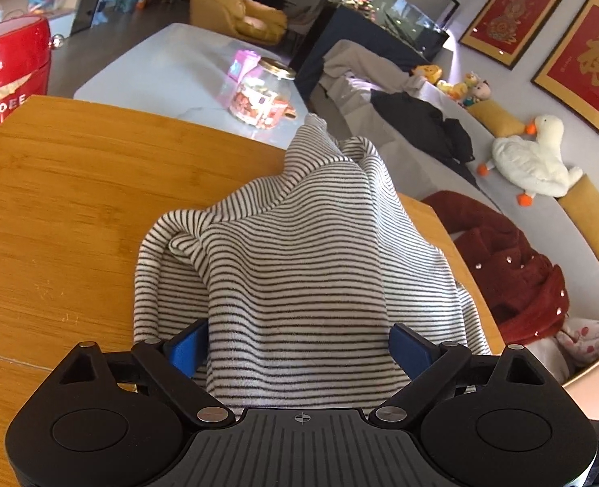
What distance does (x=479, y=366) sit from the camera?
0.08 m

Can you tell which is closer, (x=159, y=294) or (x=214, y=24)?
(x=159, y=294)

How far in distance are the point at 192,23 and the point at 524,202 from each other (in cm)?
238.0

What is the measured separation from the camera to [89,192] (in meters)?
0.18

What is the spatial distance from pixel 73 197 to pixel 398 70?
247.4 cm

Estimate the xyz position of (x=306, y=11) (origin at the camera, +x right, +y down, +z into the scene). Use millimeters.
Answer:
(109, -3740, 3830)

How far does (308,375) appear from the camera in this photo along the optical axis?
0.431 feet

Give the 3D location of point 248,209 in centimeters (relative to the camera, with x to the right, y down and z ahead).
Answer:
(-3.2, -2.2, 19.2)

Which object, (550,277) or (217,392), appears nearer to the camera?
(217,392)

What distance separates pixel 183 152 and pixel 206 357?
197 millimetres

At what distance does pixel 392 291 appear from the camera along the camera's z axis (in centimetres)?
20.2

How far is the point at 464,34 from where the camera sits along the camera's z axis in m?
1.84

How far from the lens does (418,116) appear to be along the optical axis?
49.30 inches

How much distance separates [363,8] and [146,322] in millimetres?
2598

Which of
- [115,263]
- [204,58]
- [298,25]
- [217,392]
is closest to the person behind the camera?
[217,392]

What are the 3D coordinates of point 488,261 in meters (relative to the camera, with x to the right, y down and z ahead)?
(0.494, 0.042, 0.680)

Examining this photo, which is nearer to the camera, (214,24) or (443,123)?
(443,123)

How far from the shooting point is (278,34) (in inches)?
77.04

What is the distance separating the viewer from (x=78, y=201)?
167 mm

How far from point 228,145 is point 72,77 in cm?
168.7

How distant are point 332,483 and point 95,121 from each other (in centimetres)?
31.6

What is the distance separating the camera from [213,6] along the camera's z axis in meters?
1.55

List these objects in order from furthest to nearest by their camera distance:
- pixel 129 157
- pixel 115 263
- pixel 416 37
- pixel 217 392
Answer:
pixel 416 37
pixel 129 157
pixel 115 263
pixel 217 392
